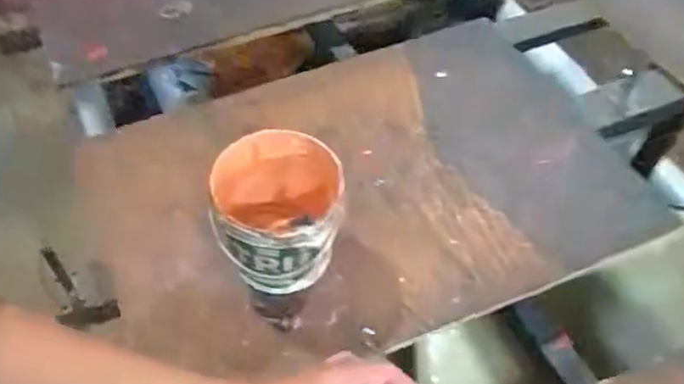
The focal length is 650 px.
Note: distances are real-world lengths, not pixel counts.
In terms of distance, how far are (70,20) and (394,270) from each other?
632mm

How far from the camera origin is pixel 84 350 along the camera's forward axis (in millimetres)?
431

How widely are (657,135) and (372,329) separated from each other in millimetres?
1282

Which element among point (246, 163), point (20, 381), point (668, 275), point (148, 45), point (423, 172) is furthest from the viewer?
point (668, 275)

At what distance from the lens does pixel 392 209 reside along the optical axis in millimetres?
753

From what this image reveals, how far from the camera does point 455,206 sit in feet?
2.499

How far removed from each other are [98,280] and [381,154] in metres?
0.362

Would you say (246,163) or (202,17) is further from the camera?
(202,17)

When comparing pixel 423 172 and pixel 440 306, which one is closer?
pixel 440 306

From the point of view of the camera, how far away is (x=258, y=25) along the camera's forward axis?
38.04 inches

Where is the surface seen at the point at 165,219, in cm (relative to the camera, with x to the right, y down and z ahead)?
(-19.2, 3.0, 69.5)

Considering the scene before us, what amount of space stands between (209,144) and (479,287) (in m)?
0.365

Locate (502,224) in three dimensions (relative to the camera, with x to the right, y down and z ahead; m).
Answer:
(0.177, 0.036, 0.739)

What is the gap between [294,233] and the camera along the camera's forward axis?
1.890ft

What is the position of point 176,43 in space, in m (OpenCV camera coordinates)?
(-0.241, -0.216, 0.930)

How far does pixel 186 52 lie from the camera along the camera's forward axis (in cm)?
93.2

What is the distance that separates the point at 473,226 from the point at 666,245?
0.802m

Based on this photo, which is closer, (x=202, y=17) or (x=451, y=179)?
(x=451, y=179)

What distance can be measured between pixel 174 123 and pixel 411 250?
353 millimetres

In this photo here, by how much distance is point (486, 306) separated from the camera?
26.87 inches

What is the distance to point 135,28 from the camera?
36.99 inches

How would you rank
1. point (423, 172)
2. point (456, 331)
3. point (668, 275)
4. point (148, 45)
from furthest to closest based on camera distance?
point (668, 275)
point (456, 331)
point (148, 45)
point (423, 172)

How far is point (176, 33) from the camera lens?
3.081ft
